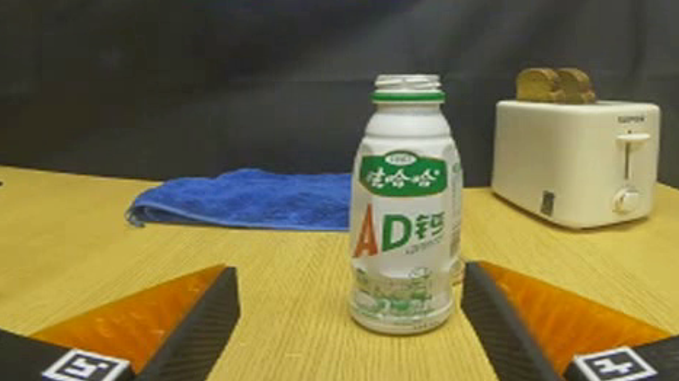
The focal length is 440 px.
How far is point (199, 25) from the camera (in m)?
0.611
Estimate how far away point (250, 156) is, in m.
0.638
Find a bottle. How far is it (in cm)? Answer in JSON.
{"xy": [409, 167], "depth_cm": 22.6}
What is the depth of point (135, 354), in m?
0.089
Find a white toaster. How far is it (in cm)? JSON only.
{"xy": [576, 149], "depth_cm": 40.3}
